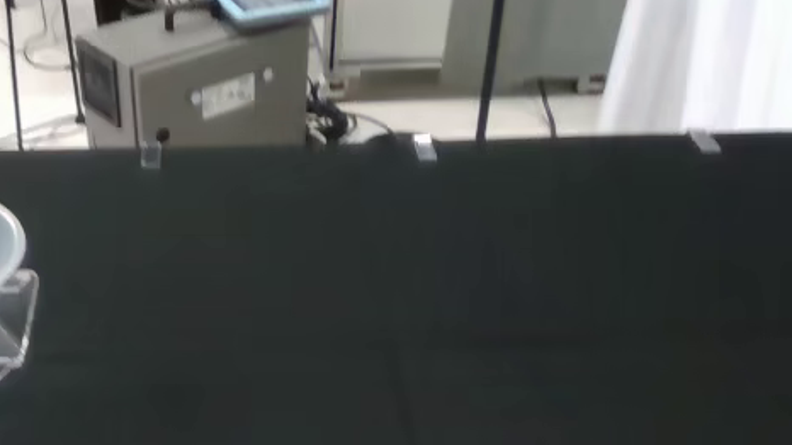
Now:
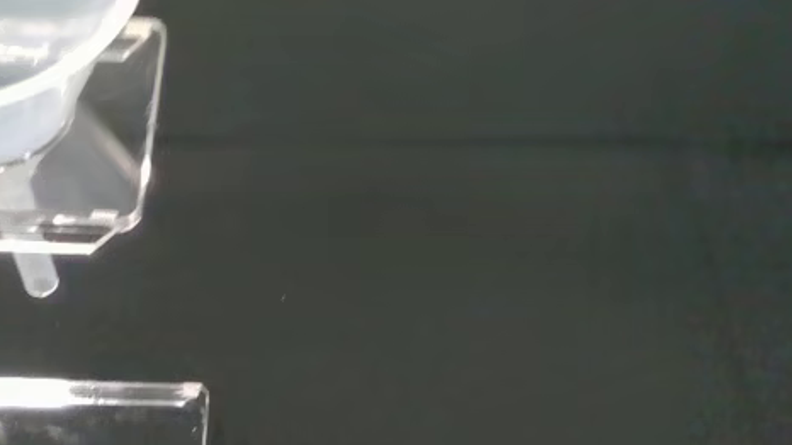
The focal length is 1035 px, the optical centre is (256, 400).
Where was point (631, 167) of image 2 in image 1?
[357, 357]
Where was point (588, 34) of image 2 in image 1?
[333, 278]
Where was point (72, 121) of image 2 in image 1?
out of view
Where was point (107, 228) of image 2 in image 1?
[4, 366]
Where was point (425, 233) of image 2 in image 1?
[223, 403]
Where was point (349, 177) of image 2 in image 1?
[172, 371]
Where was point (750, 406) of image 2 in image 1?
out of view
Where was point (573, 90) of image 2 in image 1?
[322, 313]
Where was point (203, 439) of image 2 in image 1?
out of view
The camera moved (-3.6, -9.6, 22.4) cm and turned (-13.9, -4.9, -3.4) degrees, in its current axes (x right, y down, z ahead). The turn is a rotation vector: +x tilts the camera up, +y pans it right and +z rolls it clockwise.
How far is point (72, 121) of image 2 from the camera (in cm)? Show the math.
In image 1: out of view, so can't triangulate
Depth by eye ~ 25.5 cm
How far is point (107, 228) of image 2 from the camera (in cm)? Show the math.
In image 1: (4, 366)
Lens distortion: small
Without the rotation = (4, 366) rotated by (13.9, 4.9, 3.4) degrees = (98, 97)
Disparity in y = 97 - 228 = -131 px
Pixels from centre = 97 - 400 = -303 px
Depth = (focal length * move down - pixels from centre * move ahead) / disparity = (1035 * (-9.6) - (-303) * 22.4) / (-131) = (-9936 - (-6787.2)) / (-131) = -3148.8 / (-131) = 24.0 cm
